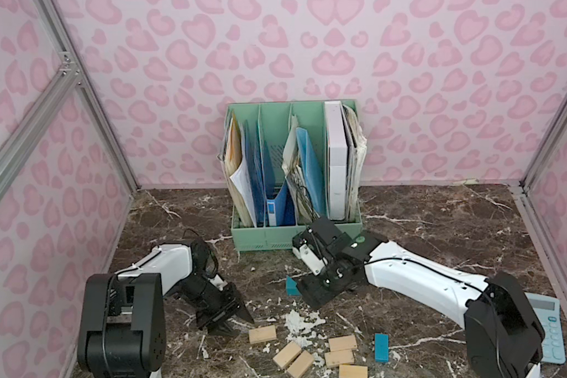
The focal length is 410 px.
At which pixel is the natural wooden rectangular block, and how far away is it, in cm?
(262, 334), 92.8 cm
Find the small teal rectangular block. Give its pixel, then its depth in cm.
(382, 341), 92.2 cm
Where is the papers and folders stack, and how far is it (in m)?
(330, 186), 1.054 m
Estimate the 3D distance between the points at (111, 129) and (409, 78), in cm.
78.7
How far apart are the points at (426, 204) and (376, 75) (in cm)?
39.6
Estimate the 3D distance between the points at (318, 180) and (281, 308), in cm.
34.1
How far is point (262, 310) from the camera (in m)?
0.973
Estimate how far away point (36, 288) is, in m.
0.853
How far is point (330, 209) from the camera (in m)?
1.088
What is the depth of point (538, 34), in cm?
93.7
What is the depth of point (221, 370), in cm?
88.5
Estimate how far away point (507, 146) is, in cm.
117.7
